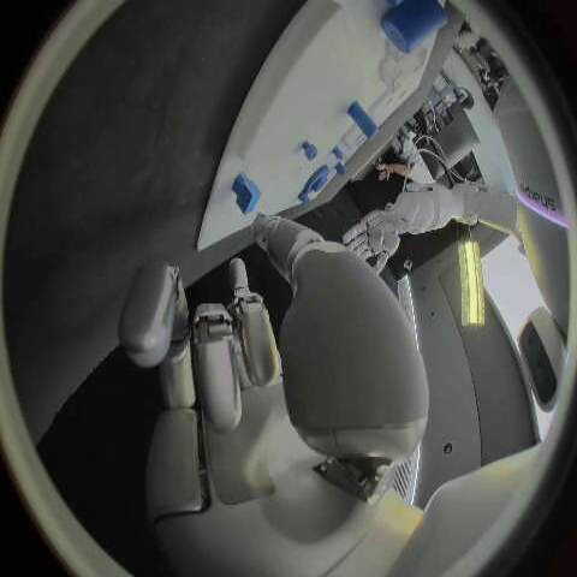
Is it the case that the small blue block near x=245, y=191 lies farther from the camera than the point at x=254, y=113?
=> yep
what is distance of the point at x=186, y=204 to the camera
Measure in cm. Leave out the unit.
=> 11.6
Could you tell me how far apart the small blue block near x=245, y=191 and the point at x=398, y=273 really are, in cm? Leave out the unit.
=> 343.7
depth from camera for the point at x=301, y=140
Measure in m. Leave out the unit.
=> 0.134
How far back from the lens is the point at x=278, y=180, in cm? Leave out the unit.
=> 19.1
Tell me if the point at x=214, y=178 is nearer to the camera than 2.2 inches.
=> nope
